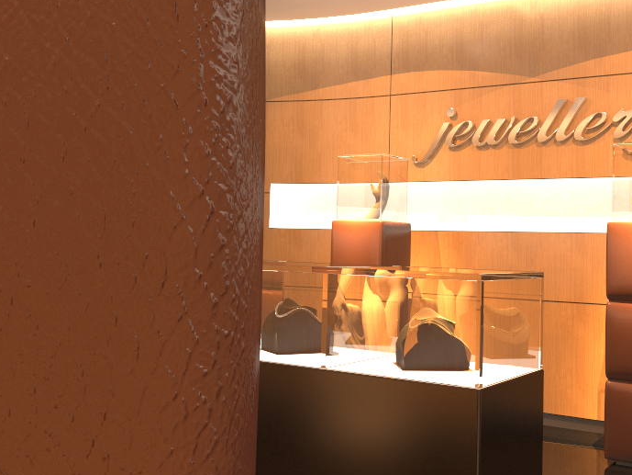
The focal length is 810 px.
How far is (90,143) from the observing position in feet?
0.84

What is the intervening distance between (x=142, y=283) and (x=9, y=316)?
0.04 metres

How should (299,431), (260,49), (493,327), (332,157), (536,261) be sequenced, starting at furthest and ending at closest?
1. (332,157)
2. (536,261)
3. (299,431)
4. (493,327)
5. (260,49)

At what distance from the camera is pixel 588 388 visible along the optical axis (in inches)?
232

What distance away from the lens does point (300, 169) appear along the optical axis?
7285 millimetres

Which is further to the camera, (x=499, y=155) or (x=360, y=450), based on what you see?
(x=499, y=155)

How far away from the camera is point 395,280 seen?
2843 mm

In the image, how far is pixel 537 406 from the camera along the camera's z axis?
3081mm

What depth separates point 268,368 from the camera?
315cm

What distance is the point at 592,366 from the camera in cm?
588

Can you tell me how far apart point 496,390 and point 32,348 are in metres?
2.65

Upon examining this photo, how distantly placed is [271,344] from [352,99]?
4.28 metres

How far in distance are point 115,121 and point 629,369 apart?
516cm

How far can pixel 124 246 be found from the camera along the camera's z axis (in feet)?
0.85

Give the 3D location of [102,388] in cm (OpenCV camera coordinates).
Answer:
(-7, 5, 26)

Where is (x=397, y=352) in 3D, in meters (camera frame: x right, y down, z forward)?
(0.28, 0.40, 2.83)

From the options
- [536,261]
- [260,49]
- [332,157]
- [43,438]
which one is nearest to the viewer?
[43,438]

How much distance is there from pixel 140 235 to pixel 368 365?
269 centimetres

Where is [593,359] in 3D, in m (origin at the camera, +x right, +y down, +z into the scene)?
(2.01, 0.88, 5.87)

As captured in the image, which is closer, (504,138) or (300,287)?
(300,287)

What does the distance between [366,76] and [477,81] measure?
3.44 feet

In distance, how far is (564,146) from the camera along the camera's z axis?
6018 mm
